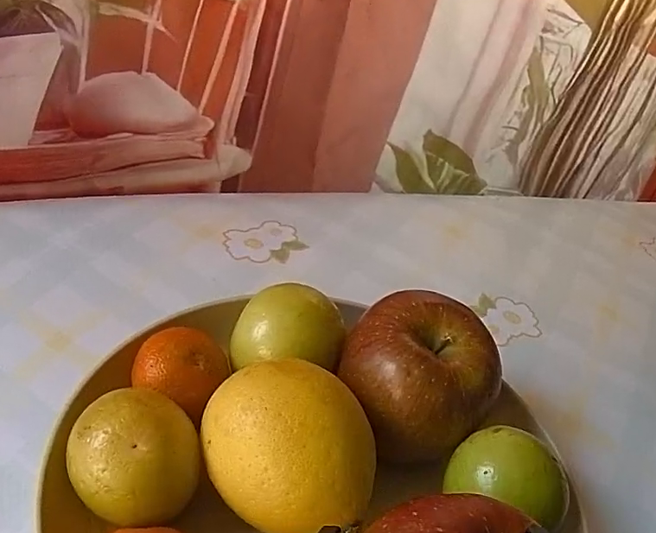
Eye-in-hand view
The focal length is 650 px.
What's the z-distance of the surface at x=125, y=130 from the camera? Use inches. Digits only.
17.2
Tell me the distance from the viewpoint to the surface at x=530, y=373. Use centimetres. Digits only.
31.1
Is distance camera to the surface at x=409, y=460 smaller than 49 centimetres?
Yes.
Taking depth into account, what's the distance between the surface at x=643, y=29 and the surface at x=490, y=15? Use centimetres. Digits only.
14.7
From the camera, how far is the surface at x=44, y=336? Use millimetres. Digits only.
270
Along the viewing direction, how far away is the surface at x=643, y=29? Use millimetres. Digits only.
487
